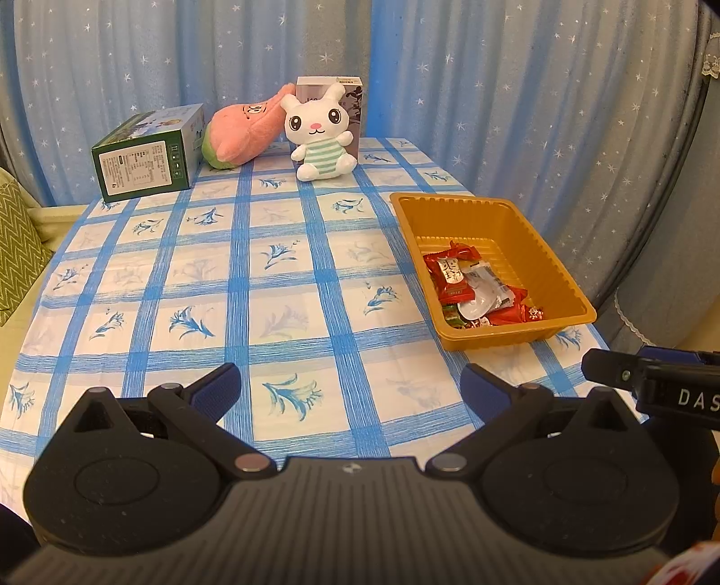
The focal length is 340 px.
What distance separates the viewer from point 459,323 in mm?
369

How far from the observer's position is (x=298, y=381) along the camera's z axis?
328mm

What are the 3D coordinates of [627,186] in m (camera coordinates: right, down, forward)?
(1.010, -0.358, 0.881)

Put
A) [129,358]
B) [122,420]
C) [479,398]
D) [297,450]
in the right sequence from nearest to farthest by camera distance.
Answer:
[122,420]
[479,398]
[297,450]
[129,358]

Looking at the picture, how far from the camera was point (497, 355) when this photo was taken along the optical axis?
0.363 meters

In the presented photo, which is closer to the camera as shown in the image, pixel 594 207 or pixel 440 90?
pixel 440 90

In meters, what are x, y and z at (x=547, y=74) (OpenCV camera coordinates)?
(0.575, -0.616, 0.719)

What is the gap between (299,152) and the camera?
0.608m

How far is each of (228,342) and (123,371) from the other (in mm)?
133

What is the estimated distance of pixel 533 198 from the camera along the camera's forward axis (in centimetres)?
101.2

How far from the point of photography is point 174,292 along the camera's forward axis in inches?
15.83

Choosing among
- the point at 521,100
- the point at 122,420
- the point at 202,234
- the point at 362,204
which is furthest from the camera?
the point at 521,100

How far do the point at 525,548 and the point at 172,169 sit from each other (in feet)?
2.299

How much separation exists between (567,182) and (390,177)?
2.410 ft

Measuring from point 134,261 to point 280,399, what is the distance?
32.5cm

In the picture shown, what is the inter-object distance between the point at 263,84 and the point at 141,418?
0.957 m

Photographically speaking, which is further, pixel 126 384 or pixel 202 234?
pixel 202 234

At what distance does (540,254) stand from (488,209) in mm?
125

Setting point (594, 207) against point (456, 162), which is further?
point (594, 207)

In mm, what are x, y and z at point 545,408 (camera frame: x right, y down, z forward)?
(53, 34, 77)

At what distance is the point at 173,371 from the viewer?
1.046 feet

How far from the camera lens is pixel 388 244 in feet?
1.660

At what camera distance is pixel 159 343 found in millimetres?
342
